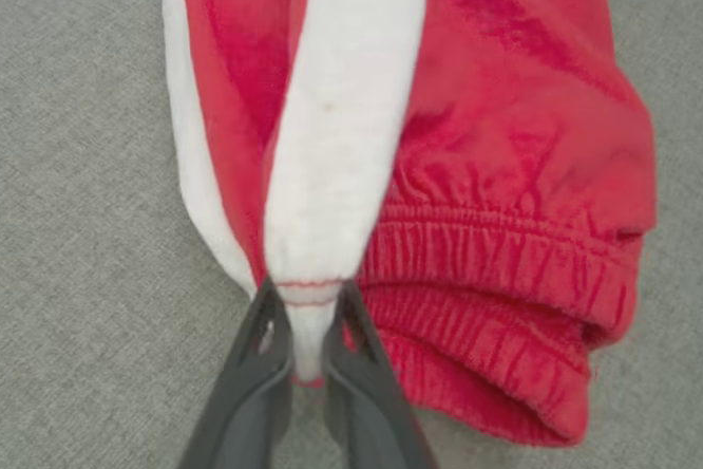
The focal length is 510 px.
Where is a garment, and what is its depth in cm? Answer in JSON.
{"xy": [448, 205], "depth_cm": 11.8}
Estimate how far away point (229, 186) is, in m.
0.144
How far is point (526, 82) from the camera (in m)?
0.132
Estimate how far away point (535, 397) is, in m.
0.117
